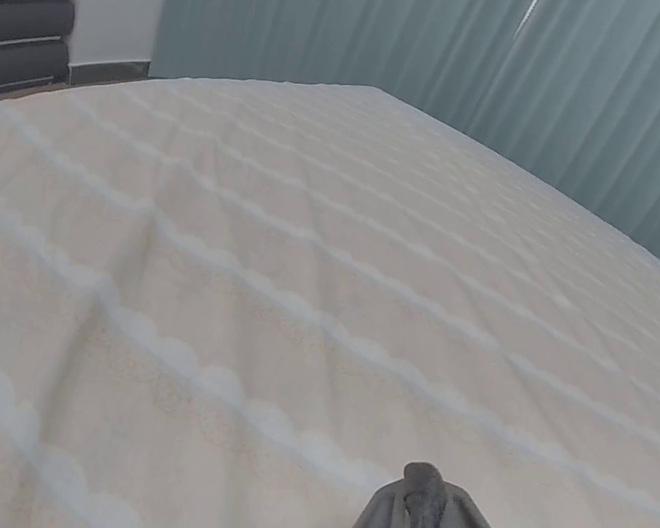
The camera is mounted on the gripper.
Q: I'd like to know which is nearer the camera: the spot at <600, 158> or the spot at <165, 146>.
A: the spot at <165, 146>
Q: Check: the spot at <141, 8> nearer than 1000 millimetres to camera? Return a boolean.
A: false
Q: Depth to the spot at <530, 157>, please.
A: 1303 millimetres
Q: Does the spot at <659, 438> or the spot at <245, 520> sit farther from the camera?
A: the spot at <659, 438>
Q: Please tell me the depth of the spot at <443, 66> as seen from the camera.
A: 1326 millimetres
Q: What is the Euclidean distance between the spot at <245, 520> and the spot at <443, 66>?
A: 1539 millimetres
